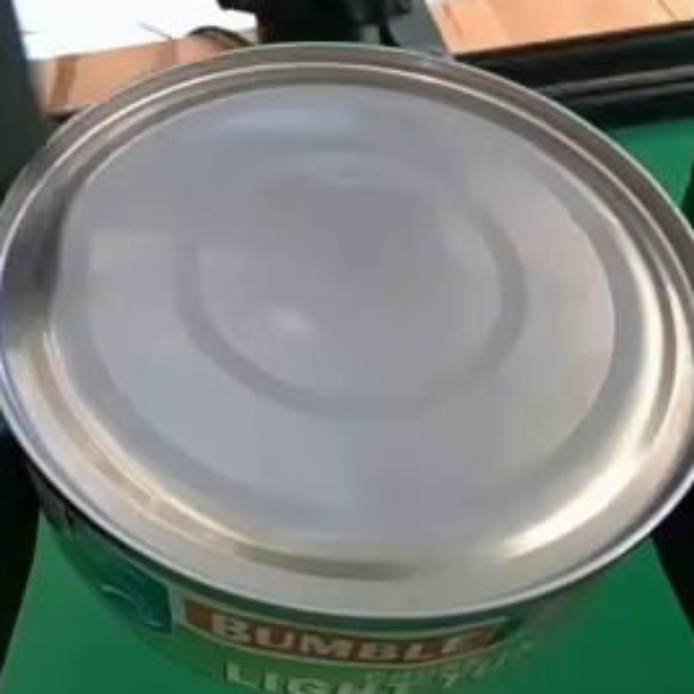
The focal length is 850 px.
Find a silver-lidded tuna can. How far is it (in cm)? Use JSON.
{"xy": [354, 334], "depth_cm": 8.9}
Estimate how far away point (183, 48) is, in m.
0.582
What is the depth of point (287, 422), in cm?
8.3
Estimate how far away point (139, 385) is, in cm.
8.4
